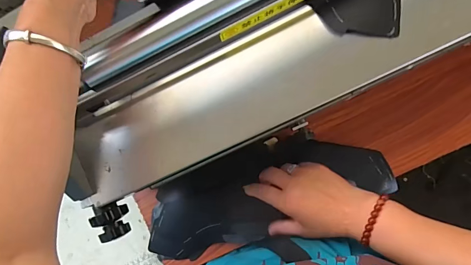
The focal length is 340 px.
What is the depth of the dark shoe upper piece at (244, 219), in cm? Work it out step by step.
Endpoints: (148, 239), (383, 155)
Real span ≈ 38.9 cm
Span in pixels = √((383 - 148)² + (239 - 155)²) = 250 px
Distance = focal length · real span / span in pixels = 340 · 38.9 / 250 = 52.9 cm
